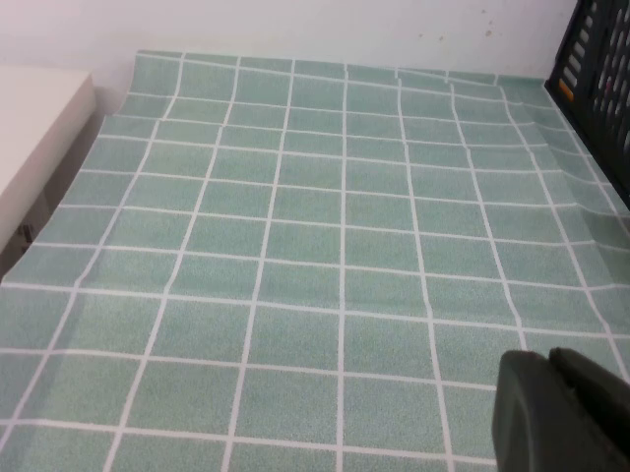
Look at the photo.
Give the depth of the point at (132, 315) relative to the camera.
Approximately 324 millimeters.
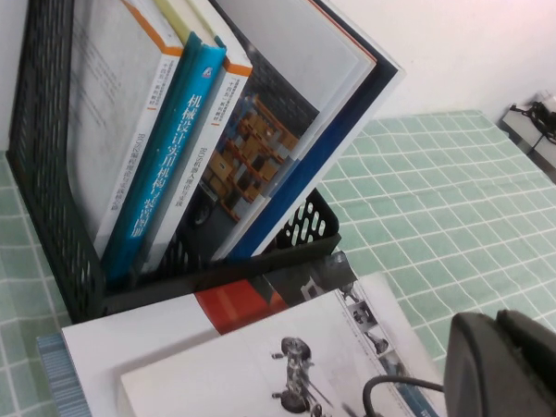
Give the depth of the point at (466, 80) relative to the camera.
Approximately 1059 millimeters.
